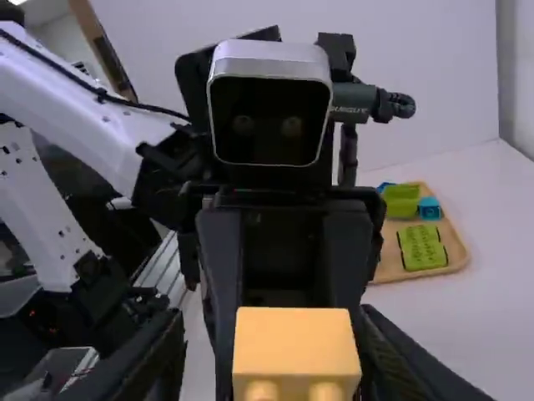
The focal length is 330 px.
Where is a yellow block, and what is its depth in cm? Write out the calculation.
Position in the image: (295, 354)
Endpoints: (234, 354), (357, 354)
Apparent span = 357 - 234 = 123 px
True span ≈ 3.0 cm
Depth = focal length · true span / apparent span = 330 · 3.0 / 123 = 8.0 cm
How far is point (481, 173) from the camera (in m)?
0.648
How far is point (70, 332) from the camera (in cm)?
42.3
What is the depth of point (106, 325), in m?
0.437
